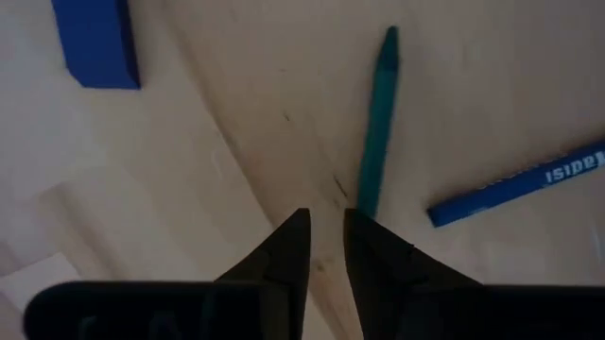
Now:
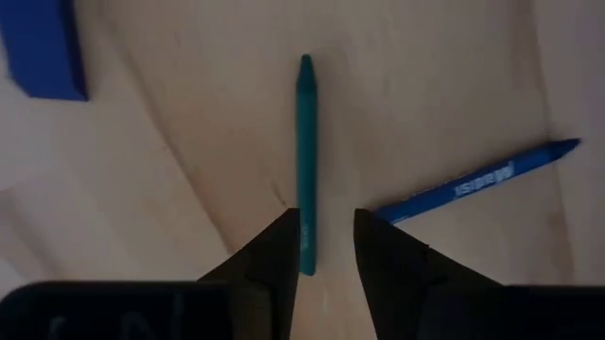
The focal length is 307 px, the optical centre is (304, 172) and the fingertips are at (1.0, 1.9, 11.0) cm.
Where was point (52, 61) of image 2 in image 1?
[105, 48]
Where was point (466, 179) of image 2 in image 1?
[560, 163]
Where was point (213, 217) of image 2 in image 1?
[266, 211]
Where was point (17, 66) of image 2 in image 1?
[71, 55]
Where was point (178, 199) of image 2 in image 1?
[231, 192]
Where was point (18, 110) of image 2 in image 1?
[72, 102]
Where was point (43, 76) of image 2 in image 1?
[97, 65]
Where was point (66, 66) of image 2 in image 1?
[119, 52]
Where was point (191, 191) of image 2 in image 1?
[245, 183]
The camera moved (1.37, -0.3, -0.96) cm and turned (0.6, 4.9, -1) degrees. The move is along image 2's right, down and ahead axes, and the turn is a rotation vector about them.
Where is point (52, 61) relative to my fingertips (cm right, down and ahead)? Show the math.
Same point in image 1: (105, 48)
Lens distortion: small
Corrected for the turn = (105, 48) rotated by (-0.6, -4.9, 1) degrees = (69, 40)
Disparity in y = 40 - 61 = -21 px
Pixels from centre = 40 - 172 = -132 px
Depth = (focal length × move down - pixels from centre × move ahead) / disparity = (307 × (-0.3) - (-132) × (-0.96)) / (-21) = (-92.1 - 126.72) / (-21) = -218.82 / (-21) = 10.4 cm
Right of the camera ≈ -8.7 cm
Down from the camera ≈ -3.8 cm
Offset = (right, down, depth) - fingertips = (-8.7, -3.8, 10.4) - (1.0, 1.9, 11.0) = (-9.7, -5.7, -0.6) cm
Would the fingertips close on that exact spot? no
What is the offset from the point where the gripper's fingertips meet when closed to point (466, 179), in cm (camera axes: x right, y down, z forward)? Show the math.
Same point in image 1: (560, 163)
Lens distortion: small
Corrected for the turn = (560, 163) rotated by (-0.6, -4.9, 1) degrees = (518, 171)
Disparity in x = 518 - 466 = 52 px
Pixels from centre = 518 - 304 = 214 px
Depth = (focal length × move right - pixels from centre × move ahead) / disparity = (307 × 1.37 - 214 × (-0.96)) / 52 = (420.59 - (-205.44)) / 52 = 626.03 / 52 = 12.0 cm
Right of the camera = (x - centre x) × depth / focal length = (466 - 304) × 12.0 / 307 = 6.3 cm
Down from the camera = (y - centre y) × depth / focal length = (179 - 172) × 12.0 / 307 = 0.3 cm
Offset = (right, down, depth) - fingertips = (6.3, 0.3, 12.0) - (1.0, 1.9, 11.0) = (5.3, -1.6, 1.0) cm
Would the fingertips close on that exact spot? no
